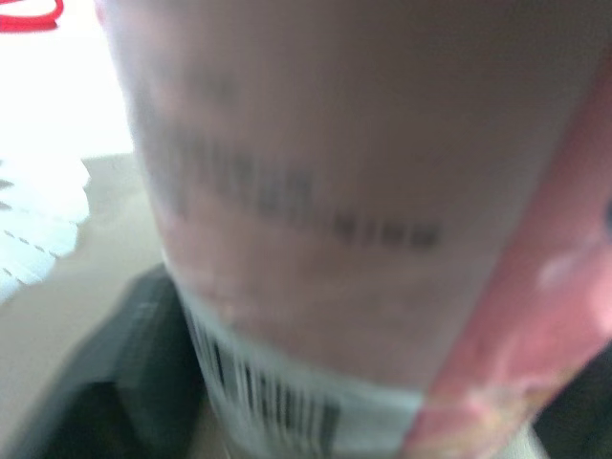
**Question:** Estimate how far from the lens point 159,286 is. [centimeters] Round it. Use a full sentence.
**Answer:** From the lens, point 159,286 is about 6 centimeters away.

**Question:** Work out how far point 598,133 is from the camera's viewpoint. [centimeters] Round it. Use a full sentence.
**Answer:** Point 598,133 sits 4 centimeters from the camera.

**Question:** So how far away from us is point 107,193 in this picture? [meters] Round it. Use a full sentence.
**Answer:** From the lens, point 107,193 is about 0.13 meters away.

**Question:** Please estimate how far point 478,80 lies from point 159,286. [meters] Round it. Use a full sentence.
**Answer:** Point 478,80 and point 159,286 are 0.06 meters apart.

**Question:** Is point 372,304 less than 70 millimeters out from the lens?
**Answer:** Yes.

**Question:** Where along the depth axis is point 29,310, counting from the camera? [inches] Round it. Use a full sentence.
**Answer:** Point 29,310 is at a depth of 4 inches.

